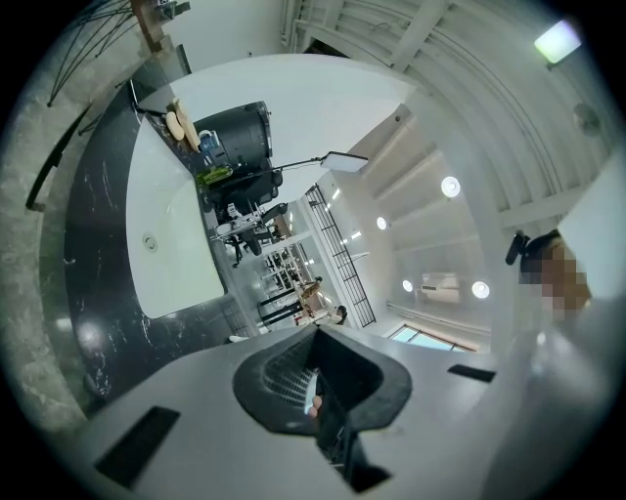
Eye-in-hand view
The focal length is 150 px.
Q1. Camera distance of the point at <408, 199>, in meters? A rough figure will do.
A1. Roughly 4.72 meters from the viewpoint.

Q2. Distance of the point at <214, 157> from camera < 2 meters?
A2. yes

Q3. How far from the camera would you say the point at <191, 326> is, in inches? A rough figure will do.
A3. Looks like 7 inches.

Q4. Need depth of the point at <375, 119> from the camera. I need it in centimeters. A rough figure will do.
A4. 207 centimeters or so.

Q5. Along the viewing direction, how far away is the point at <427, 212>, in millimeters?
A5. I'd estimate 4241 millimeters.

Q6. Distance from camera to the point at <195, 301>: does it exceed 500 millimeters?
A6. no

